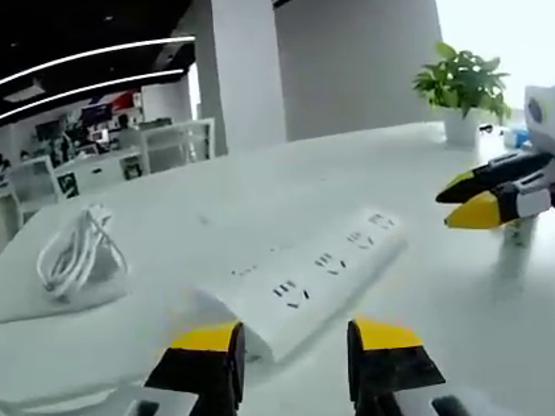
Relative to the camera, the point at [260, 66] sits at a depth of 269 cm.
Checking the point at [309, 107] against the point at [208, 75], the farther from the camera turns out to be the point at [309, 107].
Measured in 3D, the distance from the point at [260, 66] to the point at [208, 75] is 56 cm.
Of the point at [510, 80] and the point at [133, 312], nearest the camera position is the point at [133, 312].
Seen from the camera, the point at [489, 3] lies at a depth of 121 cm.
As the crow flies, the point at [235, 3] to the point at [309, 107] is 162 cm.
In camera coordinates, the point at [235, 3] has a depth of 232 cm.
